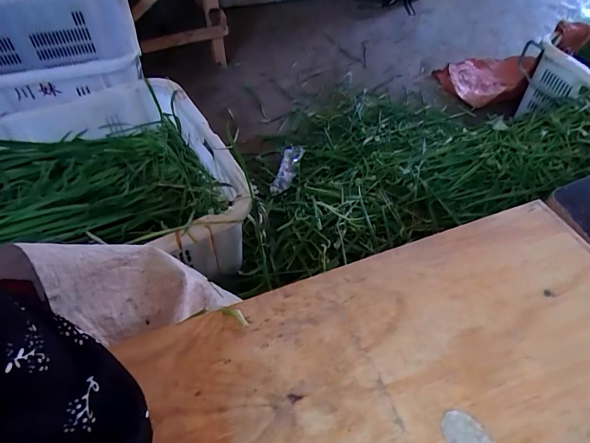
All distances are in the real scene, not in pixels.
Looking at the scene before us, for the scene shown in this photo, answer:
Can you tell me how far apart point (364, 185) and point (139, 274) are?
2.238 ft

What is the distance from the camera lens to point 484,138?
1029 mm

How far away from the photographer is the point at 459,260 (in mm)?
430

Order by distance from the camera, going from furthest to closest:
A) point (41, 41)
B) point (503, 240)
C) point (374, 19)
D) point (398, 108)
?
point (374, 19)
point (398, 108)
point (41, 41)
point (503, 240)

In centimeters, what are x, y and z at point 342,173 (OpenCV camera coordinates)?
(13.3, -13.4, 109.6)

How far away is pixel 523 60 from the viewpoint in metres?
1.305

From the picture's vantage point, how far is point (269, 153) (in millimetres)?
1251

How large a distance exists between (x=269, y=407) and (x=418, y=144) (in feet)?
3.333

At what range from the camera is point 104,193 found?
2.315ft

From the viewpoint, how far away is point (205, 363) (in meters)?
0.350

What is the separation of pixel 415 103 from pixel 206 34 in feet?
2.681

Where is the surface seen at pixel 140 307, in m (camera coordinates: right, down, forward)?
(-0.172, 0.095, 0.436)

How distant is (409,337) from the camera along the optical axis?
14.60 inches

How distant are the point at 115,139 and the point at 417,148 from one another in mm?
808

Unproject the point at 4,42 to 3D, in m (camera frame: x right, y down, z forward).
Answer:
(-0.863, -0.530, 1.169)

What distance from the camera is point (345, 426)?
32.0 centimetres

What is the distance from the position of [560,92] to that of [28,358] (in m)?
1.354

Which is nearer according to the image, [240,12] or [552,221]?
[552,221]

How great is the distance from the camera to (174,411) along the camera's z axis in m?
0.323

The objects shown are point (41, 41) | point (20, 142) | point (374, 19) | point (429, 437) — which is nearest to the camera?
point (429, 437)

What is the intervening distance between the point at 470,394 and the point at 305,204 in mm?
646

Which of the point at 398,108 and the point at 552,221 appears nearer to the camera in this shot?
the point at 552,221

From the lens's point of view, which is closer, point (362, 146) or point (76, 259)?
point (76, 259)
